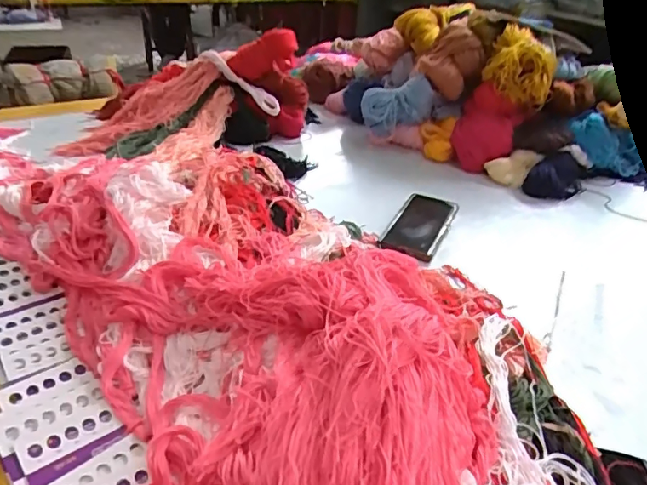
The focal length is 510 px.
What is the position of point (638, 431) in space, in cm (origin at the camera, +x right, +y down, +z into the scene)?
(27.1, 16.3, 44.1)

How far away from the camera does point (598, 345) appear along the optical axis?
21.25 inches

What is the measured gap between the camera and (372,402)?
336 millimetres

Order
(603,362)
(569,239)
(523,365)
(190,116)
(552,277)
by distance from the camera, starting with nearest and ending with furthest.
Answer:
(523,365)
(603,362)
(552,277)
(569,239)
(190,116)

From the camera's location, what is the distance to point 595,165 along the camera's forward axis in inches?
36.00

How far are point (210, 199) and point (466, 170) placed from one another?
0.499 m

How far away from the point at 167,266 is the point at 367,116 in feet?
1.871

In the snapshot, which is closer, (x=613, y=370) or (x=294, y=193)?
(x=613, y=370)

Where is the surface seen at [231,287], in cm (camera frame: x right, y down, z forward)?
(-8.5, 4.1, 47.0)

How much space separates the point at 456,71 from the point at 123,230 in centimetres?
66.2

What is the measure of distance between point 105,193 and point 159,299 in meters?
0.172

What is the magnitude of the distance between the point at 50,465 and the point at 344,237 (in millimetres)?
360

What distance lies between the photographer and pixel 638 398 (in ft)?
1.560

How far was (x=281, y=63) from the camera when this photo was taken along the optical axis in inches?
37.11

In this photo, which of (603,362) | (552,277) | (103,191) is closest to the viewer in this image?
(603,362)

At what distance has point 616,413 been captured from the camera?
0.456 m

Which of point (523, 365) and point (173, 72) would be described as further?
point (173, 72)

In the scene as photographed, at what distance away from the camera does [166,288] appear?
0.507 m

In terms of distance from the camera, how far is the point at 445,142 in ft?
3.084

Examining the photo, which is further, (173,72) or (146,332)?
(173,72)

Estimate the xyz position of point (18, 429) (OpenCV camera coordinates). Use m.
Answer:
(-0.244, 0.149, 0.409)

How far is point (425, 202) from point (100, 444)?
543 mm

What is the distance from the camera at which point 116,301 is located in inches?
19.44
